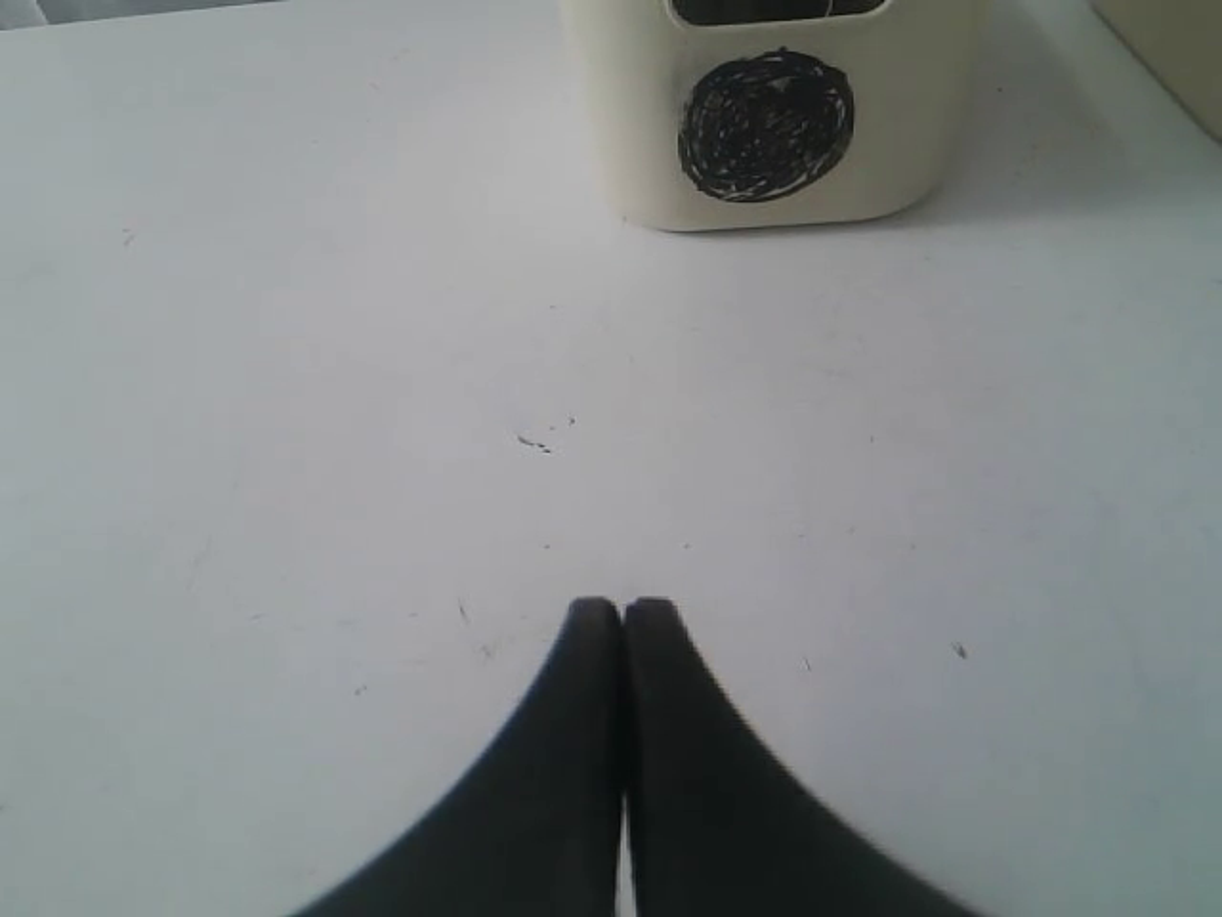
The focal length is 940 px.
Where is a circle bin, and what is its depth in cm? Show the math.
Pixel: (917, 134)
Opposite edges: (589, 116), (959, 116)
Apparent span = 959 - 589 = 370 px
Physical span: about 13.4 cm
Distance = focal length * physical span / apparent span = 940 * 13.4 / 370 = 34.0 cm
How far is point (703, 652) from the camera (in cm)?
24.0
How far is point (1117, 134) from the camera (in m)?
0.41
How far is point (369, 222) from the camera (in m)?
0.39
